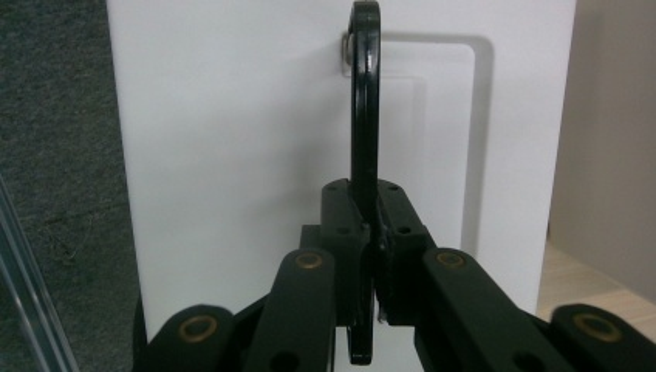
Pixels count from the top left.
d_depth(the spot at pixel (601,293), the white lid at (234,155)) - 75mm
the spot at pixel (307,92) distance from lens - 174mm
the spot at pixel (170,279)-the spot at pixel (347,196) closer to camera - The spot at pixel (347,196)
direct distance the white lid at (234,155)–the spot at pixel (41,95) - 850mm
